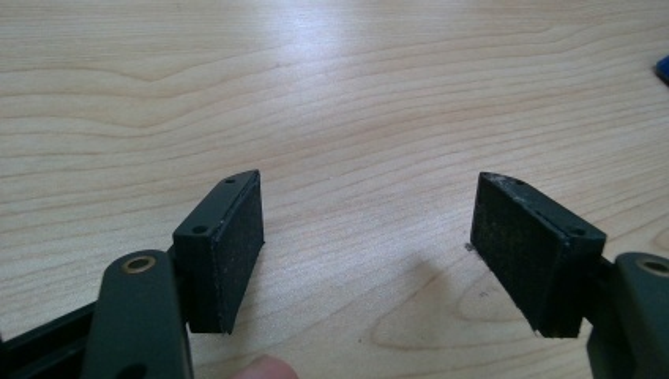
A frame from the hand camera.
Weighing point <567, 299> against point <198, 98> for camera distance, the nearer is point <567, 299>.
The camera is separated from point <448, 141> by 14.1cm.
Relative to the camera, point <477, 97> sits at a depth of 15.8cm.
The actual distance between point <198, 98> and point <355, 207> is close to 7.7cm.
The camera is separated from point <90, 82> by 13.3cm.
